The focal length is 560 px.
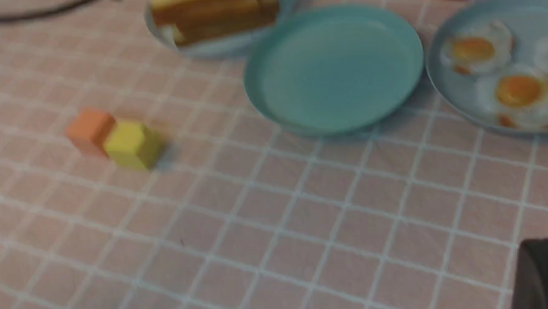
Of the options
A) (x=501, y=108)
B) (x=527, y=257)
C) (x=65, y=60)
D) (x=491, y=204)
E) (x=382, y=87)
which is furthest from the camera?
(x=65, y=60)

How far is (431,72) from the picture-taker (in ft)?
1.778

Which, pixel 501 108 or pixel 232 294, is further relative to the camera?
pixel 501 108

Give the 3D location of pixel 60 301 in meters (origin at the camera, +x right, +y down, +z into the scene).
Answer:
(-0.181, 0.125, 0.506)

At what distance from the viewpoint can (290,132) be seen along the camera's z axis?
0.556 m

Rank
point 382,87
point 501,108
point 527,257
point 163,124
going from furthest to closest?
1. point 163,124
2. point 382,87
3. point 501,108
4. point 527,257

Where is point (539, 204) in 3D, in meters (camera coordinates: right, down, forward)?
(0.222, 0.042, 0.453)

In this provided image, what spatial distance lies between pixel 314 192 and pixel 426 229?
0.106 m

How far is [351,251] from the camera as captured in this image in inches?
18.45

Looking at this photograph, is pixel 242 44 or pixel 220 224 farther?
pixel 242 44

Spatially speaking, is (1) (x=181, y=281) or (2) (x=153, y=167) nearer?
(1) (x=181, y=281)

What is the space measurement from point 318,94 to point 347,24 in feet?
0.344

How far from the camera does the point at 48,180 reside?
0.590 m

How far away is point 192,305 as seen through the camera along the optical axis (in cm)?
47.4

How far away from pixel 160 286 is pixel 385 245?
7.61 inches

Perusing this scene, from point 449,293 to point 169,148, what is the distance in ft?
1.003

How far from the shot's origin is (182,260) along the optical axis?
0.501 metres

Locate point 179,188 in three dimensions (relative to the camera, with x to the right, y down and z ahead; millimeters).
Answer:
(-89, 32, 547)

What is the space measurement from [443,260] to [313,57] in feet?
0.882

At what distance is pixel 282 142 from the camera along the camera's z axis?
0.551 meters

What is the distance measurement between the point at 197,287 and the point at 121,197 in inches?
5.12

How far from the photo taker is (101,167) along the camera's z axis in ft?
1.918

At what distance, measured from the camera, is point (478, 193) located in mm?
471
